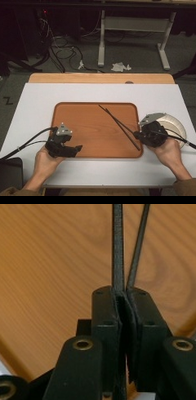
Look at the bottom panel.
Operator: Can you tell if the spot at (163, 374) is more than 20 cm away from the camera?
Robot: no
Operator: Judging from the image, how far is the spot at (163, 374) from the spot at (32, 302)? Round it. Reply in plain English.
Robot: About 13 cm.
Operator: What's the z-distance of the spot at (101, 360) from the camera? Round it. Reply in plain English.
Robot: It's 7 cm away.
Operator: Taking depth into account, what's the distance between the spot at (99, 242) and the spot at (188, 219)? Round it. Reply in plain English.
Robot: 8 cm or so.
Operator: Please report the distance between the lens and the spot at (119, 384). Round it. Reply in plain English.
Robot: It's about 9 cm away.
Operator: closer one? the spot at (188, 219) / the spot at (95, 343)
Reply in plain English.
Robot: Should be the spot at (95, 343).
Operator: how far is it the spot at (119, 384) to the spot at (95, 343)
Round it. Reply in plain English.
Robot: Just about 2 cm.
